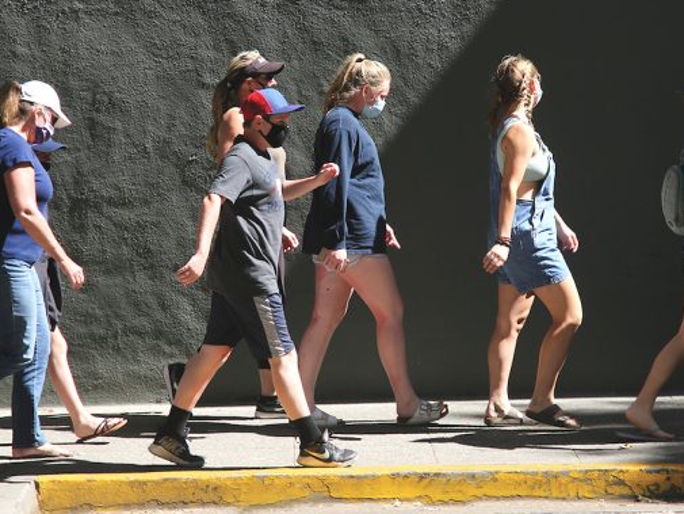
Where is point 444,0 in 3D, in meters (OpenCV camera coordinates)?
(0.60, -1.49, 16.47)

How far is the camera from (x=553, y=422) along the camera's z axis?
48.7 feet

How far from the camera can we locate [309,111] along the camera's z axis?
16.6 meters

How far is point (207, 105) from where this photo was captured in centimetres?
1647

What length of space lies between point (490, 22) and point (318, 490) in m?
4.63

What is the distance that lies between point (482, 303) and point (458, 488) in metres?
4.13

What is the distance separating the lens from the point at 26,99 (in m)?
13.3

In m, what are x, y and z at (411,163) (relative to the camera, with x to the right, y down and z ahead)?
(0.41, -0.55, 16.63)

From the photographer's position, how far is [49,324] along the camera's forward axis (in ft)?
46.4

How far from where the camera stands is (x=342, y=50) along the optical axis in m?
16.5

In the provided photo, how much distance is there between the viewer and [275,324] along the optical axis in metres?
12.6

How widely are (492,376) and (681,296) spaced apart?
2162 millimetres

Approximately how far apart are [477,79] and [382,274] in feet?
7.62

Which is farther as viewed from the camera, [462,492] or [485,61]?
[485,61]

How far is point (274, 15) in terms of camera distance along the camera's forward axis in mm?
16421

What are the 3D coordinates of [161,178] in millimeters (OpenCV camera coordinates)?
(-1051, -458, 16480)

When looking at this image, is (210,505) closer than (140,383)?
Yes

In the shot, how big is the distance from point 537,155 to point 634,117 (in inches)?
96.0

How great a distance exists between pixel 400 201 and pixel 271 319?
4104mm

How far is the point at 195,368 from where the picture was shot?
1300cm

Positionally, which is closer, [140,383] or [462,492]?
[462,492]
